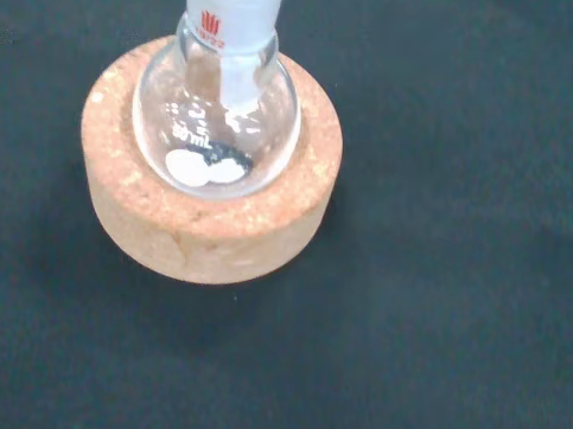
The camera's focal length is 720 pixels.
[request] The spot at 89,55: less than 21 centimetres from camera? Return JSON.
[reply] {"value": false}
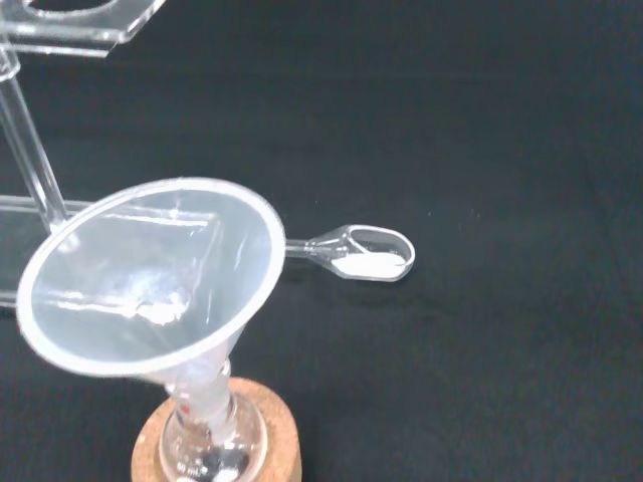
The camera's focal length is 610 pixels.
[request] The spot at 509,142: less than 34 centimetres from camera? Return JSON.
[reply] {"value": false}
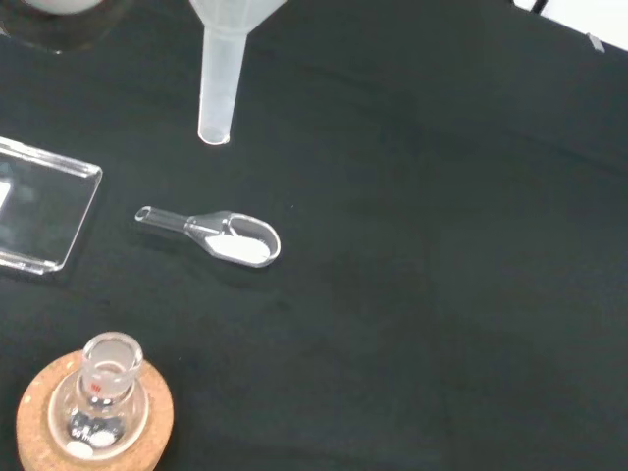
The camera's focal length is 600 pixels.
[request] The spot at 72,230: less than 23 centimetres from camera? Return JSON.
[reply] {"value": false}
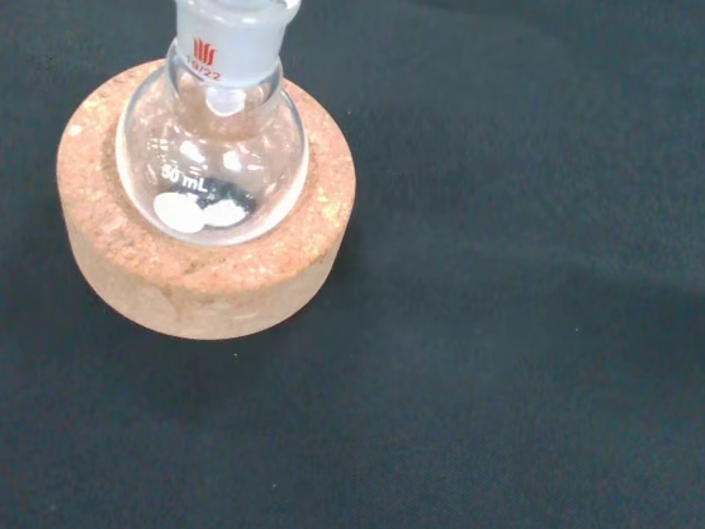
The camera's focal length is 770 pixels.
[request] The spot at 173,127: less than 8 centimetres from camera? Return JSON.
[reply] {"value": false}
